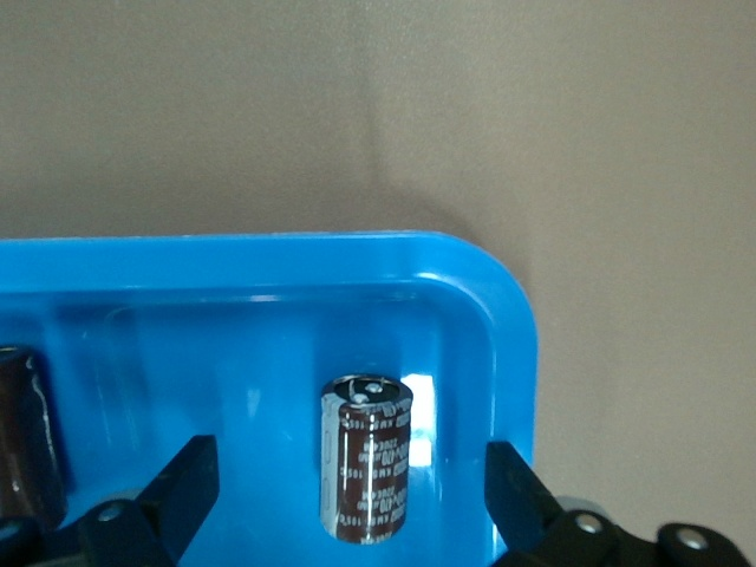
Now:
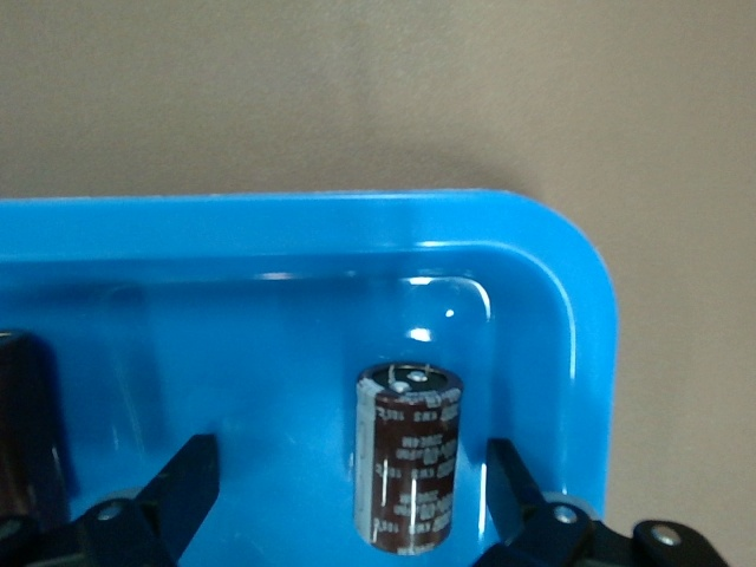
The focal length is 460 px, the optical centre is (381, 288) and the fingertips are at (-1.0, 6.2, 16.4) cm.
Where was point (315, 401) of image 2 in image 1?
[288, 407]
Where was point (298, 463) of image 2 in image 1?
[271, 464]
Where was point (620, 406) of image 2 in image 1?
[555, 409]
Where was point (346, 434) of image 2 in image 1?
[315, 436]
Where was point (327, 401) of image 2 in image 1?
[299, 407]
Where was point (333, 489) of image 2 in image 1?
[304, 487]
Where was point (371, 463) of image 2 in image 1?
[336, 467]
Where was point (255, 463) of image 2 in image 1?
[238, 462]
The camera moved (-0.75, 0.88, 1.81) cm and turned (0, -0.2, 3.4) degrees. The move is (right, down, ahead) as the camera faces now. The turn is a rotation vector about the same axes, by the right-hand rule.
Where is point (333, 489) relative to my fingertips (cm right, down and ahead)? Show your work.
In image 1: (304, 487)
Lens distortion: small, but the point shifts too little to triangulate reliably
Estimated depth ≈ 15.1 cm
Right of the camera = (x - centre x) × depth / focal length = (333 - 381) × 15.1 / 460 = -1.6 cm
Down from the camera = (y - centre y) × depth / focal length = (489 - 288) × 15.1 / 460 = 6.6 cm
From the fingertips = (right, down, depth) - fingertips = (-1.6, 6.6, 15.1) - (-1.0, 6.2, 16.4) = (-0.6, 0.4, -1.3) cm
Between the fingers? yes
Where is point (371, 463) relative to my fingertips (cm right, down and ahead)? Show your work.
In image 1: (336, 467)
Lens distortion: small
Without the rotation = (336, 467) rotated by (0, 0.2, -3.4) degrees = (348, 469)
Shift in x = 348 - 371 = -23 px
Pixels from centre = 348 - 381 = -33 px
Depth = (focal length × move right - pixels from centre × move ahead) / shift = (460 × (-0.75) - (-33) × 1.81) / (-23) = (-345 - (-59.73)) / (-23) = -285.27 / (-23) = 12.4 cm
Right of the camera = (x - centre x) × depth / focal length = (371 - 381) × 12.4 / 460 = -0.3 cm
Down from the camera = (y - centre y) × depth / focal length = (463 - 288) × 12.4 / 460 = 4.7 cm
From the fingertips = (right, down, depth) - fingertips = (-0.3, 4.7, 12.4) - (-1.0, 6.2, 16.4) = (0.7, -1.5, -4.0) cm
Between the fingers? no
